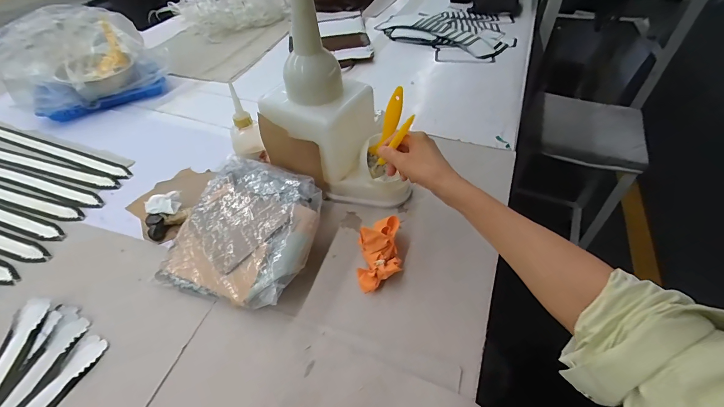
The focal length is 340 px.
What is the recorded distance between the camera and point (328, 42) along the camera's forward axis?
1.094 m

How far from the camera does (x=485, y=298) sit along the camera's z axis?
1.456ft

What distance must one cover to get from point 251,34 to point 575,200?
4.655ft

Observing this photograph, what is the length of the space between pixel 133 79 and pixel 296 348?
34.59 inches

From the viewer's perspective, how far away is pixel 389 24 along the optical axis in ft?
3.879

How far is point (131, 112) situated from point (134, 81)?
0.127m

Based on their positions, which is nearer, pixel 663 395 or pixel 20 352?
pixel 663 395

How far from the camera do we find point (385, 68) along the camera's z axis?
3.115ft

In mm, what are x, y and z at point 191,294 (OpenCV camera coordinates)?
(-241, 129, 475)

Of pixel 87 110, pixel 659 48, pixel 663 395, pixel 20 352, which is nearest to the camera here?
pixel 663 395

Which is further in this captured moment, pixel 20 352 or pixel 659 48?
pixel 659 48

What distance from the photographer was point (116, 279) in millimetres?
494

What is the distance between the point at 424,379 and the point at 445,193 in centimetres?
22.1

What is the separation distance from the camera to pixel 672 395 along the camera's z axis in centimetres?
23.6

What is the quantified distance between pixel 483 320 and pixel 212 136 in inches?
24.98

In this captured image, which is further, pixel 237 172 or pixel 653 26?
pixel 653 26

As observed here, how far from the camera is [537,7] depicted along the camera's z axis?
1251 mm

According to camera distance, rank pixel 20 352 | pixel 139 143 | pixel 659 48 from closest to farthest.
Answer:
1. pixel 20 352
2. pixel 139 143
3. pixel 659 48

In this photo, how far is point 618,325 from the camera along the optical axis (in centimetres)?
28.2

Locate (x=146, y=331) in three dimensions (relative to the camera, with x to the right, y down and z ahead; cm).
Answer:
(-28.4, 16.9, 44.3)

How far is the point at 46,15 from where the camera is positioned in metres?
0.774

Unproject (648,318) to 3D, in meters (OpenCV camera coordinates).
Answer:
(0.229, 0.092, 0.267)

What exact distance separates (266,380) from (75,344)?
0.258m
